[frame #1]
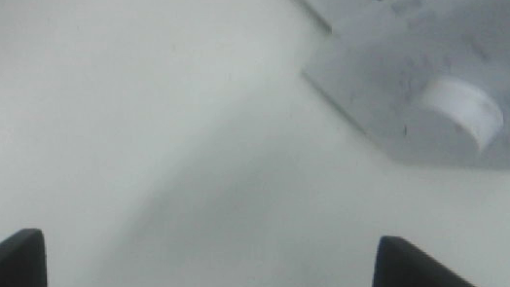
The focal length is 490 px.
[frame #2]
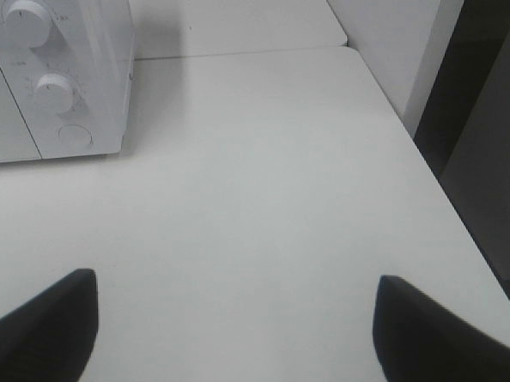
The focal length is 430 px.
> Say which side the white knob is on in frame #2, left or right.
left
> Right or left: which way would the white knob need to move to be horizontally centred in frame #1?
left
